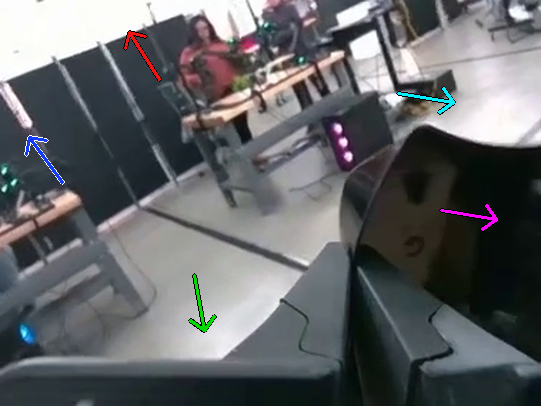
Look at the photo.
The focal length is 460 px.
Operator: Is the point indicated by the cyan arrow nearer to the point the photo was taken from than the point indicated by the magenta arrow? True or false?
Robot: false
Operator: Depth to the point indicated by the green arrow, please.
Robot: approx. 2.50 m
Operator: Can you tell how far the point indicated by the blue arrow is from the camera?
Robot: approx. 4.25 m
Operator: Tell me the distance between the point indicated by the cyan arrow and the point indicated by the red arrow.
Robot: approx. 3.22 m
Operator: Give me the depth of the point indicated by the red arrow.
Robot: approx. 4.68 m
